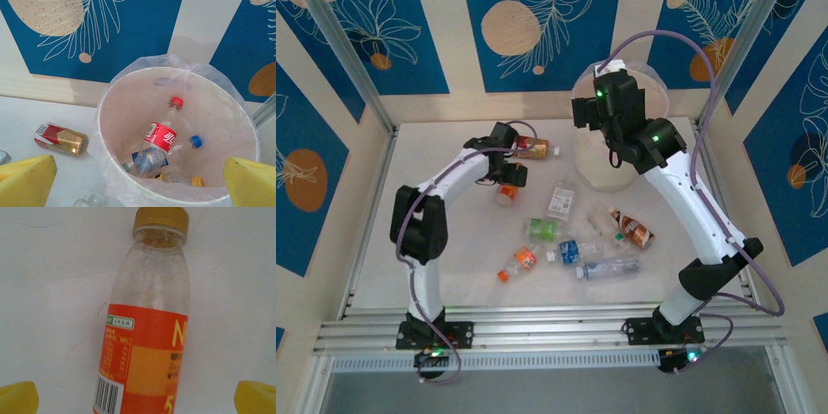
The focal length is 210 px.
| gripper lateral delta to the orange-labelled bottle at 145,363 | Right by 0.6 cm. |
